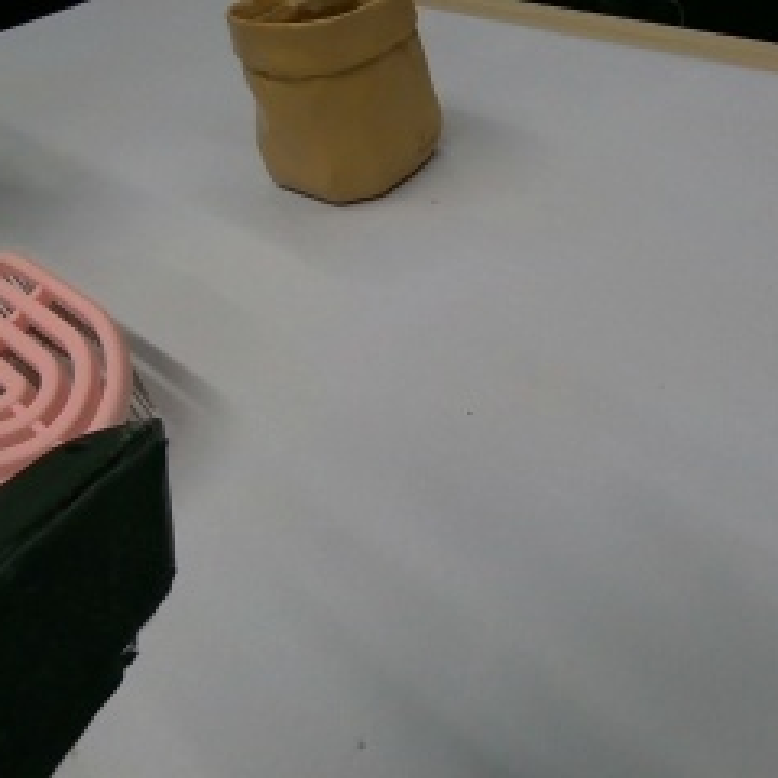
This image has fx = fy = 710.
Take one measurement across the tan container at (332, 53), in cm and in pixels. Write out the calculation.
Real size: about 7.4 cm
Edge pixels: (257, 112), (427, 68)
Size in the image = sqrt((427 - 257)^2 + (112 - 68)^2) = 176 px
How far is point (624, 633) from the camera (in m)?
0.166
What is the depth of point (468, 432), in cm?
21.5
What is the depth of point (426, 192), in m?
0.314
